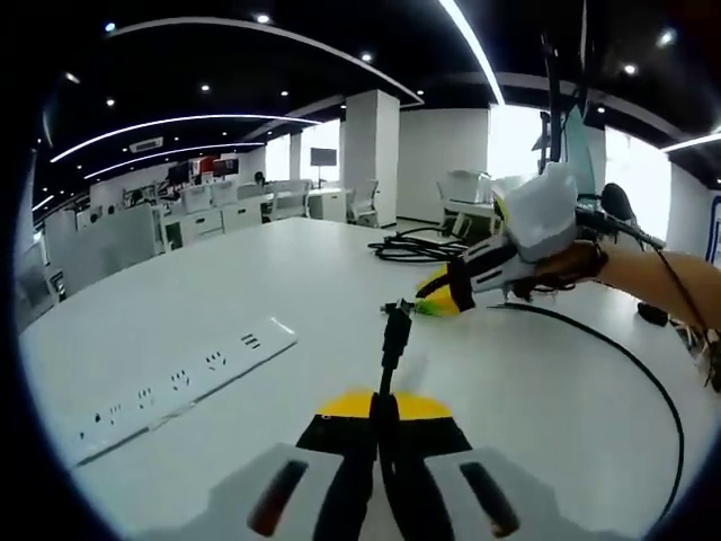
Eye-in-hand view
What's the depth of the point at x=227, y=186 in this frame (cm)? Looks like 182.6 cm.
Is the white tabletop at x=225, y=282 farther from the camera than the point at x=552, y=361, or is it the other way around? My answer is the white tabletop at x=225, y=282.
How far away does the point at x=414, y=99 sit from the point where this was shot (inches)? It's about 142.5 in away.
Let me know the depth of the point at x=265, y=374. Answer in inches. Close to 6.7 in.
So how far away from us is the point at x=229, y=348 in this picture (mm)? Roughly 190 mm from the viewpoint.
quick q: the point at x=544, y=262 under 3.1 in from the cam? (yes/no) No.
